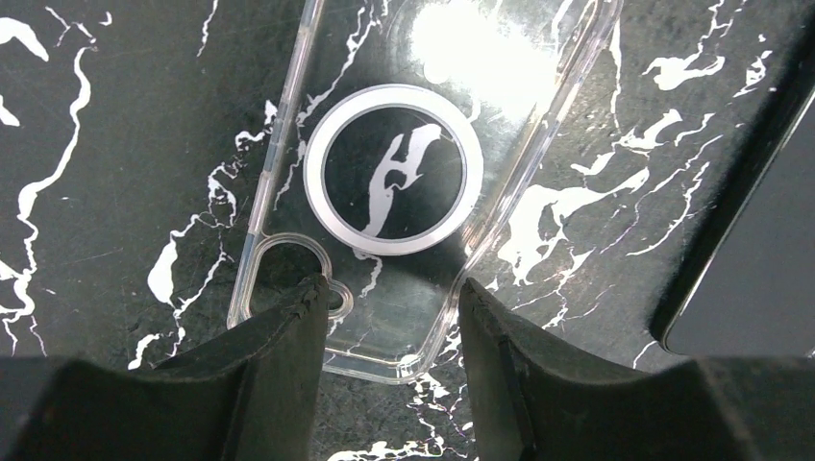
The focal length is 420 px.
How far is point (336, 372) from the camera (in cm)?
16.8
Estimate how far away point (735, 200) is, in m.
0.140
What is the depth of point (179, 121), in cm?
11.9
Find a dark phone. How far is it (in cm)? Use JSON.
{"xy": [737, 307], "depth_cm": 16.0}
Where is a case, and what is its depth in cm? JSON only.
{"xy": [432, 86], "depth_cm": 12.0}
